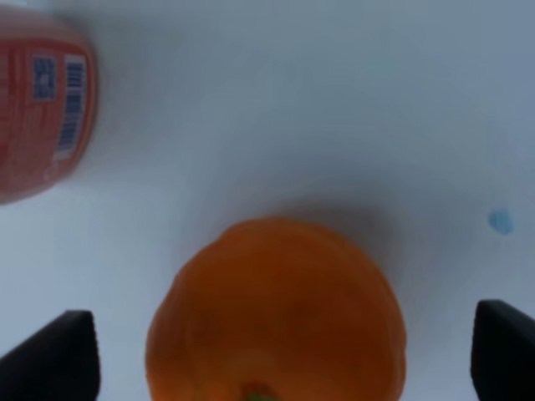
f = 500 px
Reading across the image the way English is read, which one comes later, the slim pink bottle at 42,100 or the orange at 276,309? Return JSON. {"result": "the orange"}
Which of the slim pink bottle at 42,100 or the orange at 276,309 survives longer if the picture is cropped upward from its bottom? Return JSON. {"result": "the slim pink bottle"}
Should the gripper head right in the camera's view if it wants to get sideways closer to the slim pink bottle at 42,100? Return JSON. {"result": "no"}
